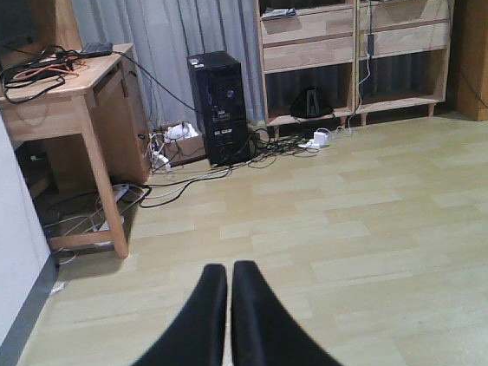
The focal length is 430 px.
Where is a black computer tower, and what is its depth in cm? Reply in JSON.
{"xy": [220, 107], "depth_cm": 243.0}
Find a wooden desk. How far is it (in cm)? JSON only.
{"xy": [57, 90], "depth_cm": 154.3}
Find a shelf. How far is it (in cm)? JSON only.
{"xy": [342, 51], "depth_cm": 263.9}
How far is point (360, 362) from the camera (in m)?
1.202
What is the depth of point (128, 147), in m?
2.413
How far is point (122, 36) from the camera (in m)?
2.928
